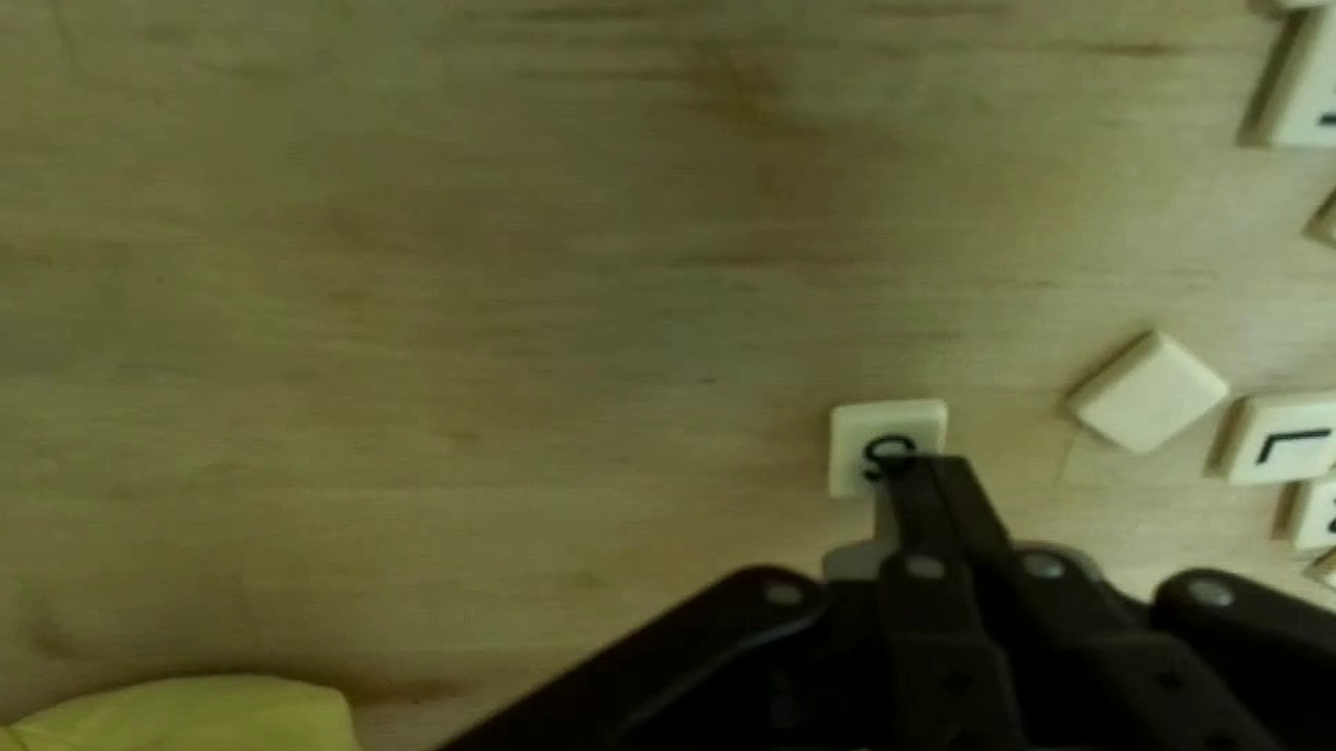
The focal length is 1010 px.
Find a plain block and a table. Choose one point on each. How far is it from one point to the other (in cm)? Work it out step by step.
Plain block: at (1150, 392), depth ≈ 16.4 cm
Table: at (509, 336), depth ≈ 14.9 cm
Difference in the image plane ≈ 10.1 cm
Depth difference = 16.4 − 14.9 = 1.5 cm
Distance = √(difference in the image plane² + depth difference²) = √(10.1² + 1.5²) = 10.2 cm
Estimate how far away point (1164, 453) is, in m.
0.178
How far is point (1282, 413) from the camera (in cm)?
16.8
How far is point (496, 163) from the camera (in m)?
0.130
